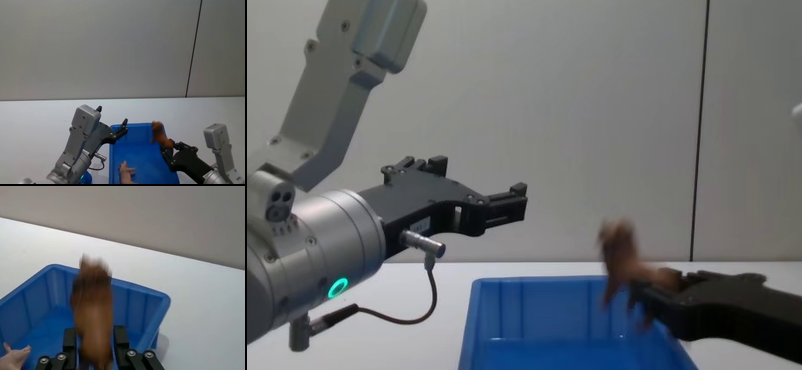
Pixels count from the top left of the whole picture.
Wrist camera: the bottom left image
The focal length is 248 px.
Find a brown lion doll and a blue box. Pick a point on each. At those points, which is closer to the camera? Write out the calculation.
Brown lion doll: pixel (93, 306), depth ≈ 16.1 cm
Blue box: pixel (145, 292), depth ≈ 29.2 cm
Comparison: 16.1 < 29.2
Answer: brown lion doll
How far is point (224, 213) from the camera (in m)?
0.436
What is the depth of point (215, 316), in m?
0.355
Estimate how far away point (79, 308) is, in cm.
16.4
